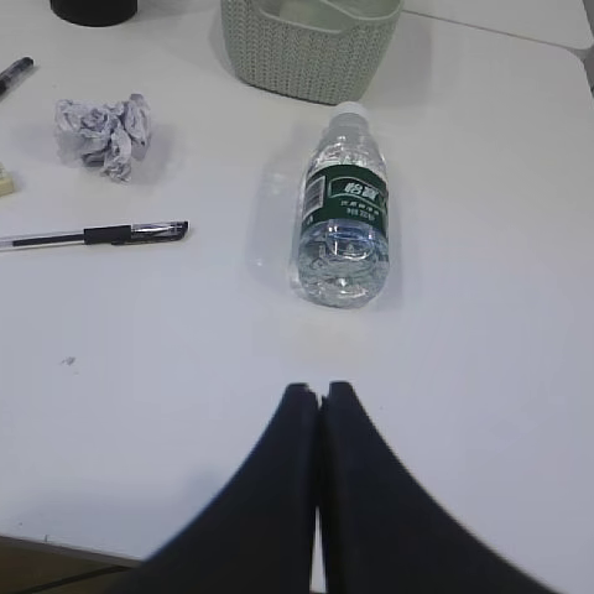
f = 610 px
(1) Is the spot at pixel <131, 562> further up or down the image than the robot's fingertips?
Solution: The spot at pixel <131, 562> is further down in the image.
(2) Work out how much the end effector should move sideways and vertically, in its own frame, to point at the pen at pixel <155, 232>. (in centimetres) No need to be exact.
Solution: The in-plane displacement from the gripper axis to the pen at pixel <155, 232> amounts to 11 centimetres left and 7 centimetres down.
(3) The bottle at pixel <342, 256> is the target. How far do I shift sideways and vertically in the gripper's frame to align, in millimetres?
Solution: It's 20 millimetres right and 72 millimetres down in the gripper's frame.
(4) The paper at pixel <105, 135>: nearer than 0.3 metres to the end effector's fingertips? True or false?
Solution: false
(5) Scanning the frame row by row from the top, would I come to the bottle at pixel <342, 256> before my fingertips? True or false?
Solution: True.
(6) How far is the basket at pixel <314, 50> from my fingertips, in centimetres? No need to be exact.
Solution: 43 centimetres from the fingertips.
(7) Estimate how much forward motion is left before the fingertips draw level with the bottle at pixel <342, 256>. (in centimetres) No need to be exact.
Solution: Around 24 centimetres to go.
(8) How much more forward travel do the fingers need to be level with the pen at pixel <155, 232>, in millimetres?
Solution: 298 millimetres.
